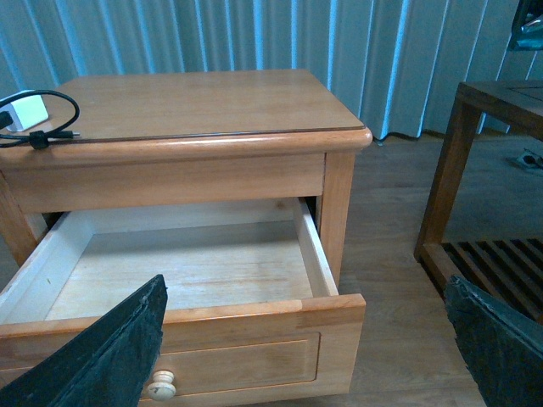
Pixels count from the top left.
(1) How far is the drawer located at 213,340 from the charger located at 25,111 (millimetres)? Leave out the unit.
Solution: 340
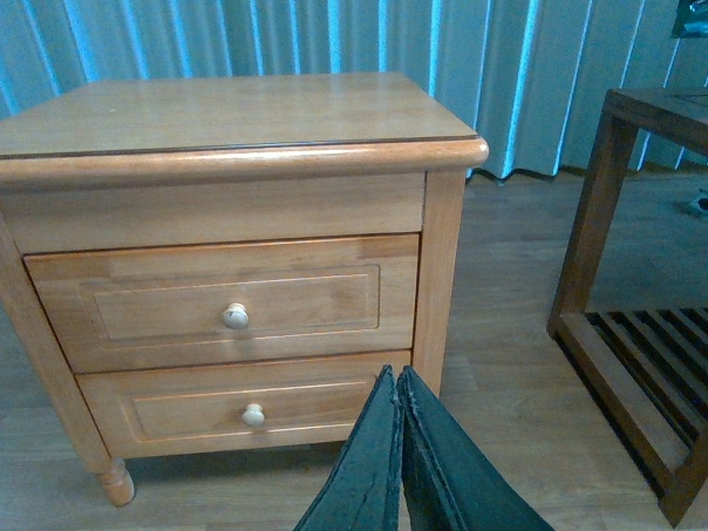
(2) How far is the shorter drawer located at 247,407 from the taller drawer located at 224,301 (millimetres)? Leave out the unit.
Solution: 153
